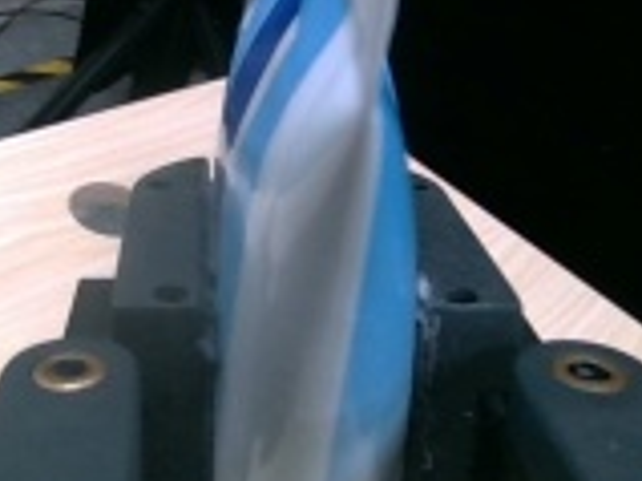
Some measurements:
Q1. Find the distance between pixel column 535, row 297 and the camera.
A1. That's 602 millimetres.

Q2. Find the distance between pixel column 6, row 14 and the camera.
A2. That's 1905 millimetres.

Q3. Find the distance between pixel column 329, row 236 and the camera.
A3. That's 71 millimetres.

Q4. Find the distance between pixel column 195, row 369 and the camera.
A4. That's 80 millimetres.

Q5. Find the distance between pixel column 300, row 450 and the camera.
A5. That's 78 millimetres.

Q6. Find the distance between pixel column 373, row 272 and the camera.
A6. That's 74 millimetres.

